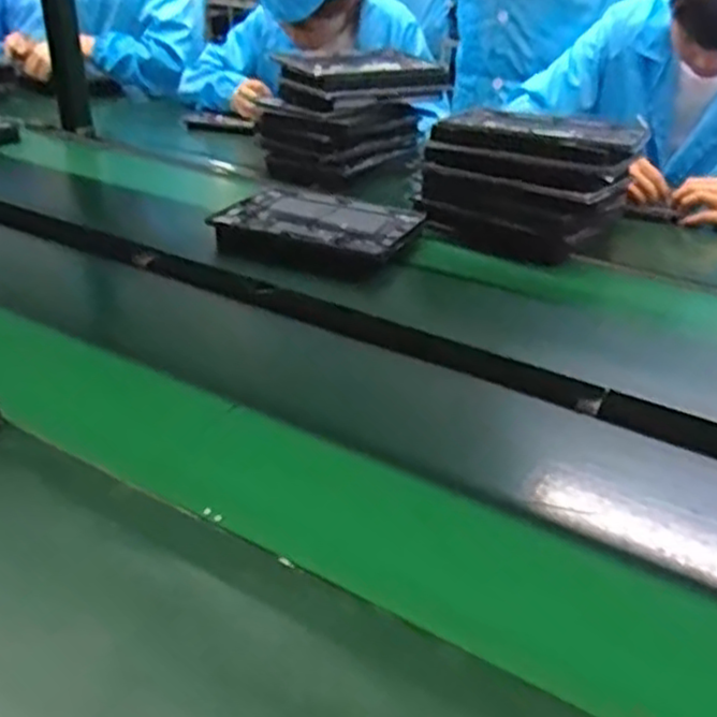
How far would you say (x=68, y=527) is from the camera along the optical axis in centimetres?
54.3

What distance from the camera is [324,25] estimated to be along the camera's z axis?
1471mm

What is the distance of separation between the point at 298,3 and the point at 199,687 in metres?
1.199

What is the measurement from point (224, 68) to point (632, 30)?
84.0 centimetres

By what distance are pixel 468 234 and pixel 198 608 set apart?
65.9cm

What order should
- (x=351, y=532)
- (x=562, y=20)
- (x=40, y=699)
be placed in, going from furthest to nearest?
1. (x=562, y=20)
2. (x=351, y=532)
3. (x=40, y=699)

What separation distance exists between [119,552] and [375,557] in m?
0.184

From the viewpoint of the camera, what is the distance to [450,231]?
1028mm

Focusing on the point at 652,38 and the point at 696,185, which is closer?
the point at 696,185

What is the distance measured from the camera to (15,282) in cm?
118.3

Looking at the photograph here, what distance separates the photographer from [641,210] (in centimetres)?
113.3

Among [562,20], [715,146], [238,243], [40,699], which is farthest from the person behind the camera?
[562,20]

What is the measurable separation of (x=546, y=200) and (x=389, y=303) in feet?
0.768

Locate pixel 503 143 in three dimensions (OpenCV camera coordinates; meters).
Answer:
(0.187, -0.276, 0.986)

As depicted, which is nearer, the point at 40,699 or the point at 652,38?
the point at 40,699

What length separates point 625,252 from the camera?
1.180 metres

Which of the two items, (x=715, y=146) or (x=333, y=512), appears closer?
(x=333, y=512)

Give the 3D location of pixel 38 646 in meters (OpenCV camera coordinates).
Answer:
(-0.197, 0.177, 0.473)

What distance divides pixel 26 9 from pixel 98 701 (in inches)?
81.51

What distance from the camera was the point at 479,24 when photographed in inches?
61.48

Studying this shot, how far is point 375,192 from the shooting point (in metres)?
1.193

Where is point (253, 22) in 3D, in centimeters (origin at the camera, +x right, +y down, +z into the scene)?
(-20.9, -67.1, 153.3)

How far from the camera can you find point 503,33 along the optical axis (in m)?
1.546
